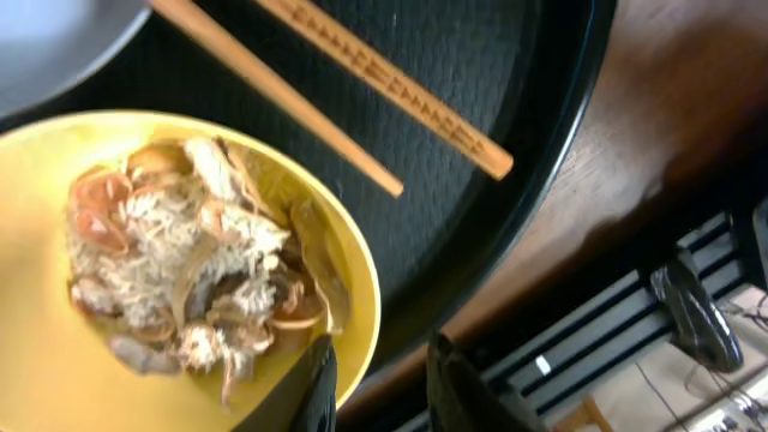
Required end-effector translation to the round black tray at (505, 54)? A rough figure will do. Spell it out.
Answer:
right: five centimetres; up: six centimetres; forward: nine centimetres
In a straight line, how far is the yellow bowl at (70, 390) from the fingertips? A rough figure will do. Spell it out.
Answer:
eleven centimetres
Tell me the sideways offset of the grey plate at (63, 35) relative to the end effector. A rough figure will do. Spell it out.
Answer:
left: nine centimetres
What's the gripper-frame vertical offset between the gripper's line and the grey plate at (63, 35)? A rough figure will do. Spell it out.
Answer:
up: seven centimetres
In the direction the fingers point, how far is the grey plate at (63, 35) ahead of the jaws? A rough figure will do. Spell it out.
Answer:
five centimetres
